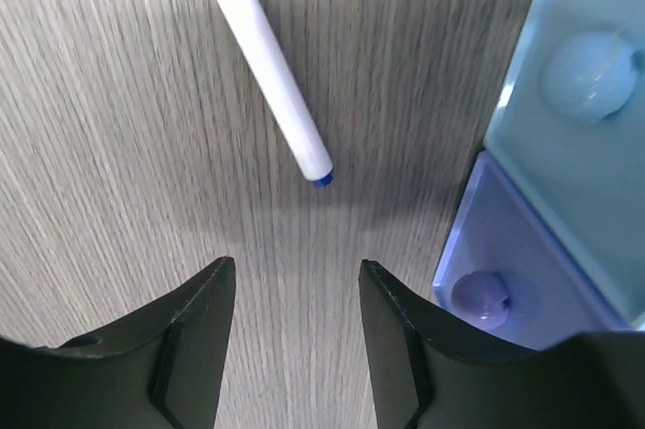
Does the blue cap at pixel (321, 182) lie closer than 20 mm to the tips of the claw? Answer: no
